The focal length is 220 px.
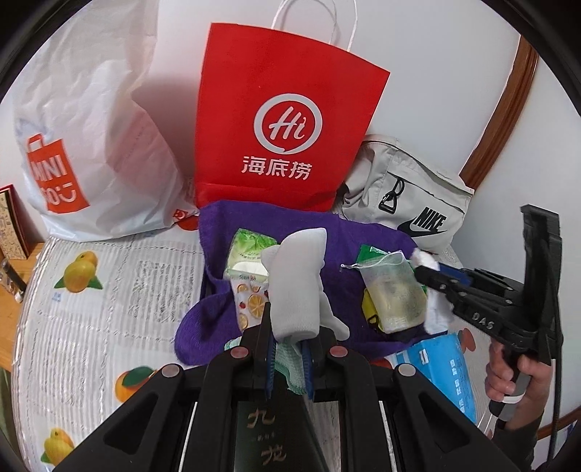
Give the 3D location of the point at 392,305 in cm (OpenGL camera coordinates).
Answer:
(13.4, -6.7, -25.6)

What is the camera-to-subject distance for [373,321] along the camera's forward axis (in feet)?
0.859

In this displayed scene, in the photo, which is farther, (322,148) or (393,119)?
(393,119)

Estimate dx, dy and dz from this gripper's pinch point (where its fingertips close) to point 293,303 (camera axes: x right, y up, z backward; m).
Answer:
(0.003, 0.012, 0.035)

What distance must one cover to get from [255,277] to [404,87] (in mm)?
454

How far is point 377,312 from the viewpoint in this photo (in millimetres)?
259

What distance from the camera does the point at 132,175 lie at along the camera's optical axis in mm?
187

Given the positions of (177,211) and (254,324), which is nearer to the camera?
(254,324)

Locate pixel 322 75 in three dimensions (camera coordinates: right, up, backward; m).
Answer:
(0.041, 0.204, -0.197)

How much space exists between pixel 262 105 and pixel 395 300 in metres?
0.290

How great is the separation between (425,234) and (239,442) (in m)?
0.448

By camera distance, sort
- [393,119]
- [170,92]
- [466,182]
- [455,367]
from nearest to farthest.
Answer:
[455,367] < [170,92] < [393,119] < [466,182]

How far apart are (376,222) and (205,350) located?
334 millimetres

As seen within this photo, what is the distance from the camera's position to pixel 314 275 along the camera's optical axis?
11.2 cm

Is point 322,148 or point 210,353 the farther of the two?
point 322,148

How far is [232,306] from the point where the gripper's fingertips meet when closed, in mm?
110

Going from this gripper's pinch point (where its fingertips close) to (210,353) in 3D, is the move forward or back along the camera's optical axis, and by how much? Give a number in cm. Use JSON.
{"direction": "forward", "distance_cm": 4.3}

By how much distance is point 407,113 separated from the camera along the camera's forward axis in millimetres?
359

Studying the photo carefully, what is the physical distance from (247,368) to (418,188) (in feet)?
1.296

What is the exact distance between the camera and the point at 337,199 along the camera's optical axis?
0.433 m

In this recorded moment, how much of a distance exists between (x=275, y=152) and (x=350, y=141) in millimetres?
107

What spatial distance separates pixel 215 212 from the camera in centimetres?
28.1

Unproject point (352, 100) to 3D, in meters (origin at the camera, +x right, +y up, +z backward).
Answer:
(0.083, 0.192, -0.227)

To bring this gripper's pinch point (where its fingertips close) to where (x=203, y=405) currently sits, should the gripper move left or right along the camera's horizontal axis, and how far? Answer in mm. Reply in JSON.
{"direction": "left", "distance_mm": 23}

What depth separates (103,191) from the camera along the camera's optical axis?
16.6 centimetres

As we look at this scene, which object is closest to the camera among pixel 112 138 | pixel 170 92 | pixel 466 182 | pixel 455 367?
pixel 112 138

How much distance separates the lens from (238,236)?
0.919 feet
